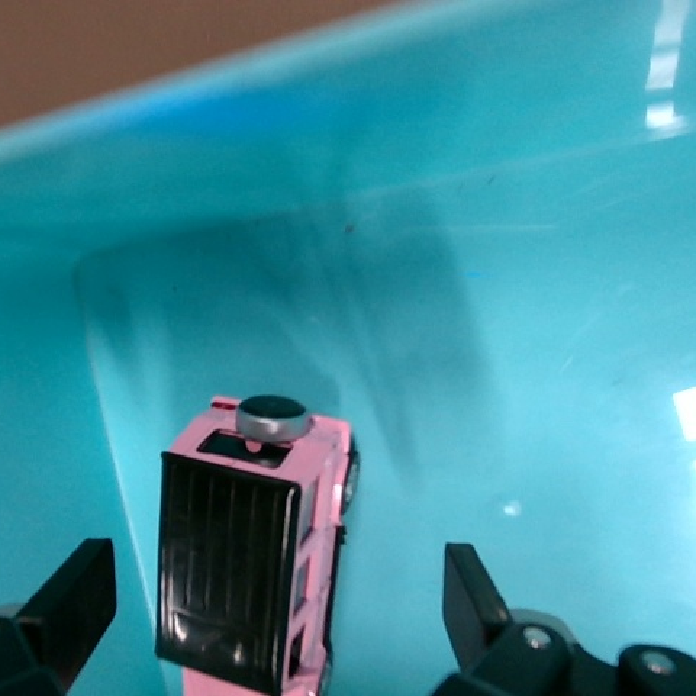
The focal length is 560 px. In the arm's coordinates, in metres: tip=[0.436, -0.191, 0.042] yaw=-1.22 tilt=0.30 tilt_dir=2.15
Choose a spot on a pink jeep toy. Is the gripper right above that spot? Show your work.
Pink jeep toy: pixel (253, 557)
Going straight down, the gripper lands at: (286, 550)
Error right in the image ~ -0.011 m
Error up in the image ~ -0.003 m
Image right, in the arm's axes = (cos(yaw), sin(yaw)) = (cos(-1.22), sin(-1.22)) = (0.344, -0.939)
Image up, in the arm's axes = (-sin(yaw), cos(yaw)) = (0.939, 0.344)
Move = error right * image right + error up * image up = -0.011 * (0.344, -0.939) + (-0.003) * (0.939, 0.344) = (-0.007, 0.009) m
New position = tip + move = (0.436, -0.191) + (-0.007, 0.009) = (0.429, -0.182) m
Length of the move = sqrt((-0.007)**2 + 0.009**2) = 0.011 m
Lined up (within 0.02 m)? 0.011 < 0.02, so yes
